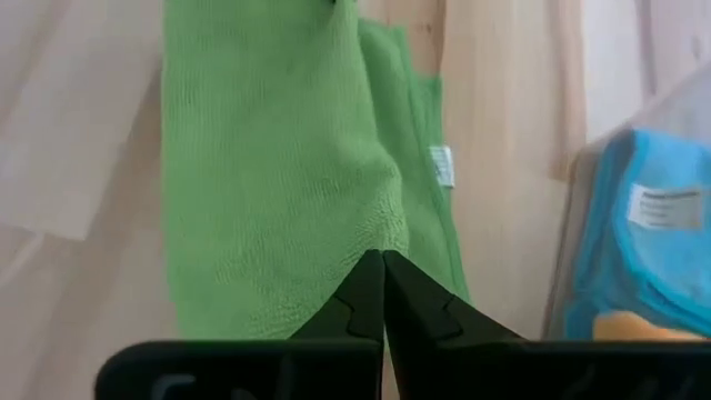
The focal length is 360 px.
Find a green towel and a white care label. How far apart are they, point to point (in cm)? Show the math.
Green towel: pixel (302, 129), depth ≈ 13.3 cm
White care label: pixel (664, 209), depth ≈ 16.8 cm
Difference in the image plane ≈ 16.9 cm
Depth difference = 16.8 - 13.3 = 3.5 cm
Total distance = √(difference in the image plane² + depth difference²) = √(16.9² + 3.5²) = 17.3 cm
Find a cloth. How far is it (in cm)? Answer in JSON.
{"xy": [642, 272], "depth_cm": 15.1}
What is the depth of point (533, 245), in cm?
18.4
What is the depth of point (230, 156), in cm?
13.6
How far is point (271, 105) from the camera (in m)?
0.14
